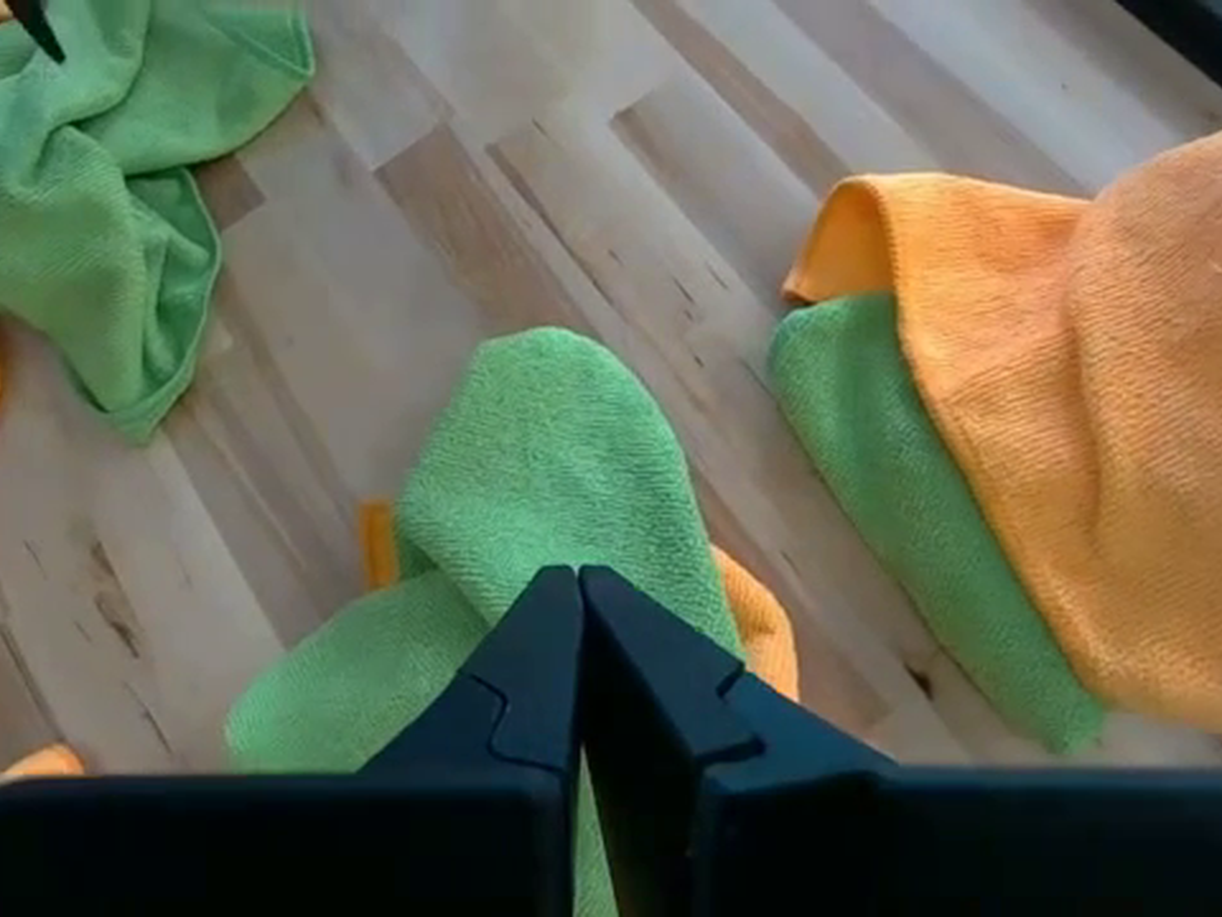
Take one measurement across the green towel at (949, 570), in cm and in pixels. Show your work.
Real size ~ 15.7 cm
Edges: (813, 305), (1035, 738)
Apparent size = sqrt((1035 - 813)**2 + (738 - 305)**2) = 487 px
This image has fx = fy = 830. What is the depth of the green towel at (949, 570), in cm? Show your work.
Depth = focal length * real size / apparent size = 830 * 15.7 / 487 = 26.8 cm
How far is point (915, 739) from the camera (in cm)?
27.2
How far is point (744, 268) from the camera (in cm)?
32.0
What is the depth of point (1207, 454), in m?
0.222
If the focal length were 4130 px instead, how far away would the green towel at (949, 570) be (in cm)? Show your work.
Depth = focal length * real size / apparent size = 4130 * 15.7 / 487 = 133.1 cm
